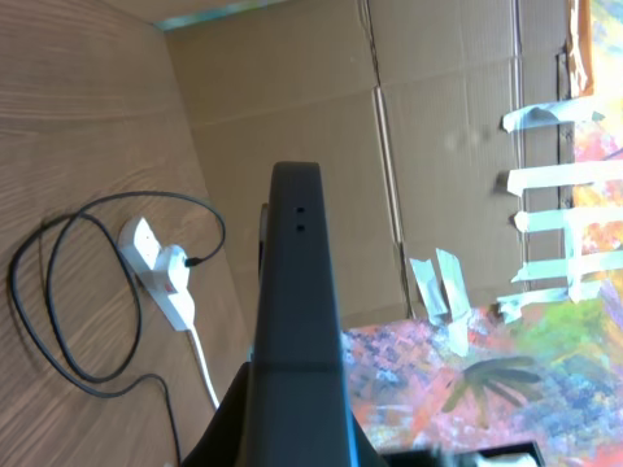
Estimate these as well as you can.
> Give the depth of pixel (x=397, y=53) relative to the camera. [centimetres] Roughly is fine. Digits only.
94
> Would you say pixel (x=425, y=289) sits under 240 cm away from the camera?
yes
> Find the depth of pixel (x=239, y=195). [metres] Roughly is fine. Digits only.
1.03
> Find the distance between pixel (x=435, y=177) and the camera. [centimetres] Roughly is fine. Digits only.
103
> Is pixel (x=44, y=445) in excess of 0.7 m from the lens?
no
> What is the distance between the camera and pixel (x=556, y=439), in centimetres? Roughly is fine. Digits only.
130
